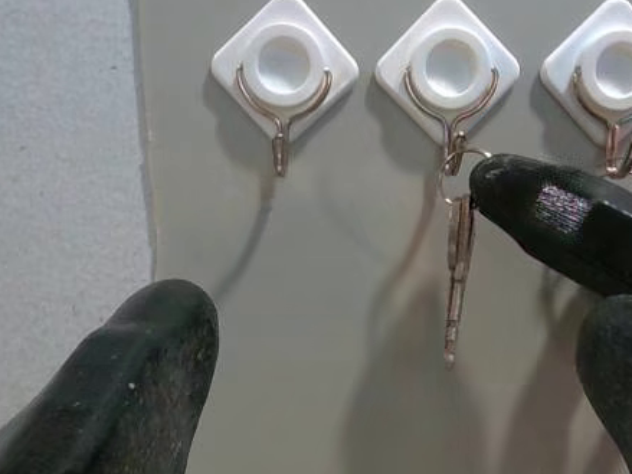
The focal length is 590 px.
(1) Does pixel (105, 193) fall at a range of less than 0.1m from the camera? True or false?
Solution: False.
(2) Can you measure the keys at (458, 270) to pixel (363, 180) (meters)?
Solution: 0.050m.
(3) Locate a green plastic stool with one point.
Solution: I don't see the green plastic stool anywhere in the frame.
